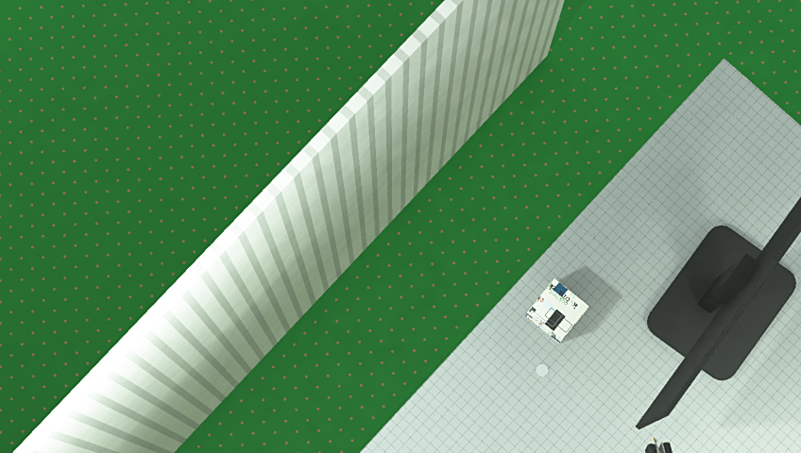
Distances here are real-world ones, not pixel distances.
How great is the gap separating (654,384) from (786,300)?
26.0 cm

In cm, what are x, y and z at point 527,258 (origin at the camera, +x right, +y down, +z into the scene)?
(26.7, 6.7, 401.4)

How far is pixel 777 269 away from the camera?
315.0 cm

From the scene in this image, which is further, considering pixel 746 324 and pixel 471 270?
pixel 471 270

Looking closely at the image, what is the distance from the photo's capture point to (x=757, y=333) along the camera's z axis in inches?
123.30

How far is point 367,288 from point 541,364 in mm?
927

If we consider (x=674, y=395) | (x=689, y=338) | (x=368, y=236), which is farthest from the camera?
(x=368, y=236)

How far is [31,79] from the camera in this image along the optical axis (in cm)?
407.4

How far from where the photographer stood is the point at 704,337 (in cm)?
292.1

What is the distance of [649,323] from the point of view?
313.4 cm

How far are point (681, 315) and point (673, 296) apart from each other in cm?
3.3

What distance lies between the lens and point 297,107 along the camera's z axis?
4066mm

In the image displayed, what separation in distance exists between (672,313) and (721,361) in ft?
0.37

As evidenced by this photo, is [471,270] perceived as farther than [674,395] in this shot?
Yes

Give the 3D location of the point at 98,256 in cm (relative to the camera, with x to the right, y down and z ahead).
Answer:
(-63.5, 6.3, 401.1)

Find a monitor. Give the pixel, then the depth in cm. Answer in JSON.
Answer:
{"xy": [708, 296], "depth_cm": 303.4}

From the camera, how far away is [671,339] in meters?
3.13

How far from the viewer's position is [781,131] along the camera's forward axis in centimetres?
319.9
